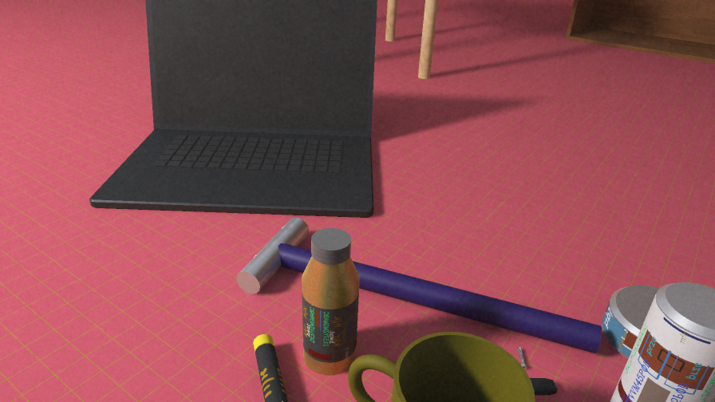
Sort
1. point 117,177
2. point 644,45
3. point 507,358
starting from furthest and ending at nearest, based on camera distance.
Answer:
point 644,45 → point 117,177 → point 507,358

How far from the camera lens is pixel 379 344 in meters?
0.455

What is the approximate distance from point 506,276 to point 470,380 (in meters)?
0.200

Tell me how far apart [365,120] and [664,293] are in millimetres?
571

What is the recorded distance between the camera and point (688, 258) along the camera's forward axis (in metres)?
0.590

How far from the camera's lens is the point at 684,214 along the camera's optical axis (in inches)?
26.71

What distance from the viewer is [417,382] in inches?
14.50

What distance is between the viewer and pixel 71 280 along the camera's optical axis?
0.515 meters

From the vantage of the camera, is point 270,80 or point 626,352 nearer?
point 626,352

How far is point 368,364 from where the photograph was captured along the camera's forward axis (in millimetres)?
346

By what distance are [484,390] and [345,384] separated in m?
0.113

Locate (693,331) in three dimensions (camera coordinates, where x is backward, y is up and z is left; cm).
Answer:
(-29.7, -7.6, -19.6)

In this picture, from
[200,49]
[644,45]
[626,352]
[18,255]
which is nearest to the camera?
[626,352]

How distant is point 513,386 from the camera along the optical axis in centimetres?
33.8

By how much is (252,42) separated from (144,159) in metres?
0.245

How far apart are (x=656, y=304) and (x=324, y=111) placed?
59.9 cm

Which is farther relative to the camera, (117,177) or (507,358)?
(117,177)

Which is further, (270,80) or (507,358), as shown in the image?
(270,80)

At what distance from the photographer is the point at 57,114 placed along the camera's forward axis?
90.3 centimetres

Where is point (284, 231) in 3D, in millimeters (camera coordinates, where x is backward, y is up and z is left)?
(-559, -34, 80)

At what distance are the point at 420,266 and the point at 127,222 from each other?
0.353 metres

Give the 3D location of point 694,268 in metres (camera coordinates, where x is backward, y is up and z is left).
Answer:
(-0.573, -0.076, -0.380)

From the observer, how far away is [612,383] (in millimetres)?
427
